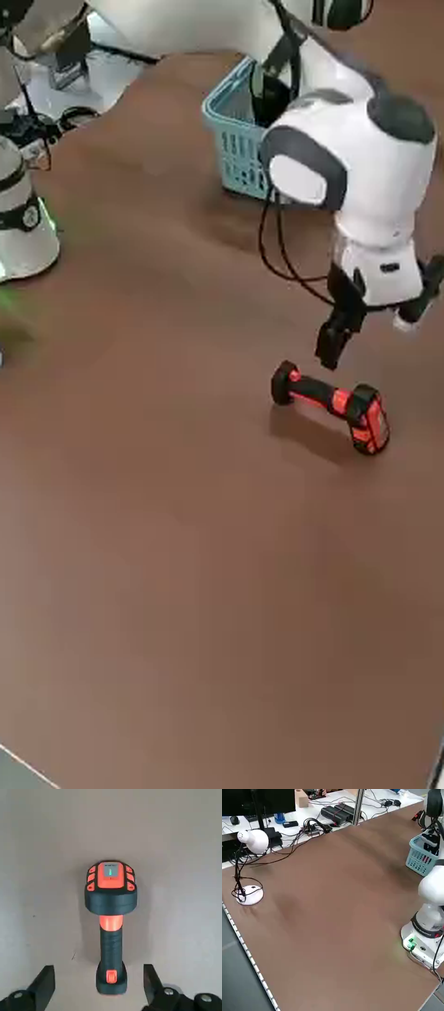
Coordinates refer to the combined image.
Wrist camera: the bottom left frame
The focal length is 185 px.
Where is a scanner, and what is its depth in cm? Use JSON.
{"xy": [110, 926], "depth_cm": 23.9}
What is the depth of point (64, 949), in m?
0.328
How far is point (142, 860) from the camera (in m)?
0.294
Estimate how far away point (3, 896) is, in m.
0.308
